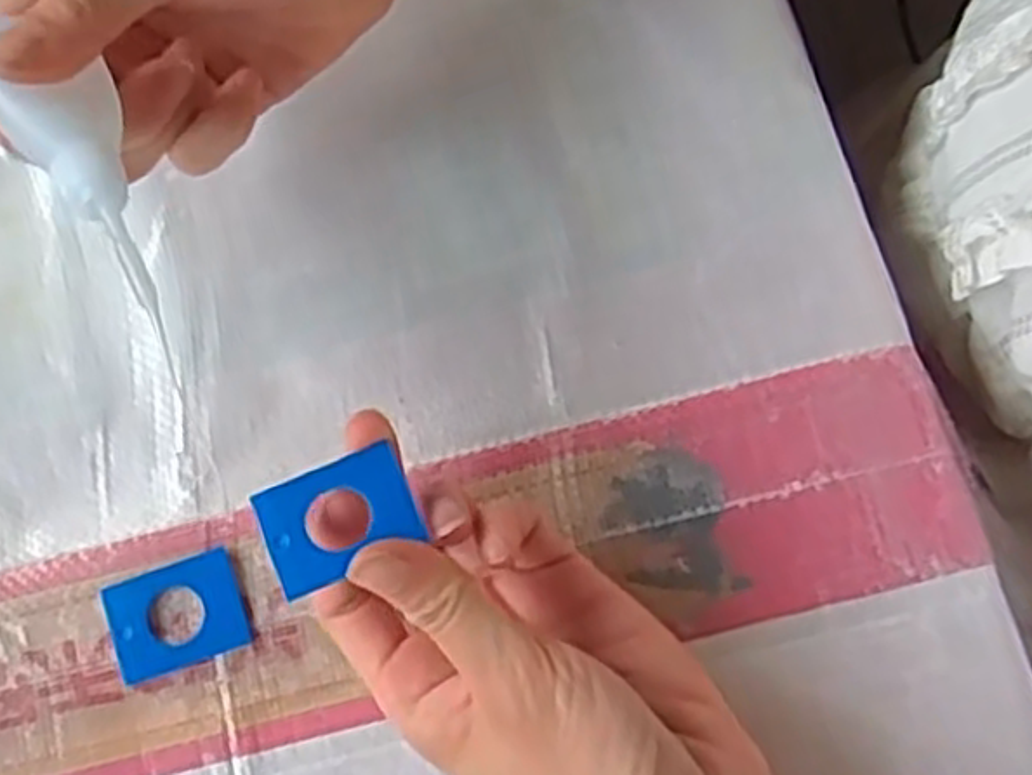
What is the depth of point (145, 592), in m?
0.35
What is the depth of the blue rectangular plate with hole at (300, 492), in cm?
30.7
